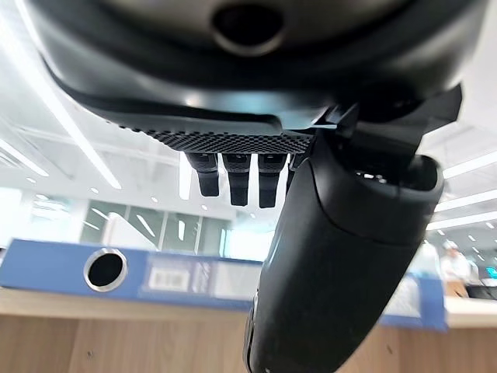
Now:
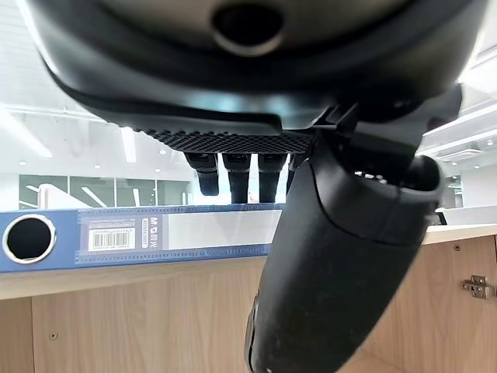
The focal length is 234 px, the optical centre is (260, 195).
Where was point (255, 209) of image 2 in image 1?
hidden
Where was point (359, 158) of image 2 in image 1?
on the gripper
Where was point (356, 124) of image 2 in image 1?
on the gripper
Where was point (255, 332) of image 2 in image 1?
on the gripper
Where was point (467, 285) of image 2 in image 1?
out of view
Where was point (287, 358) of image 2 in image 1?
on the gripper
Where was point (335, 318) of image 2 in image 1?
on the gripper
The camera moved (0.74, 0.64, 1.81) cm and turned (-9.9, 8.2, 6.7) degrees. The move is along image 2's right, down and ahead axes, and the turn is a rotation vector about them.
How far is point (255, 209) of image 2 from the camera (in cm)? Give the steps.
Same point in image 1: hidden, so can't triangulate
Depth ≈ 16.0 cm
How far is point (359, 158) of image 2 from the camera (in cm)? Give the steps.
Same point in image 1: it moves with the camera, so can't triangulate
Depth ≈ 5.6 cm
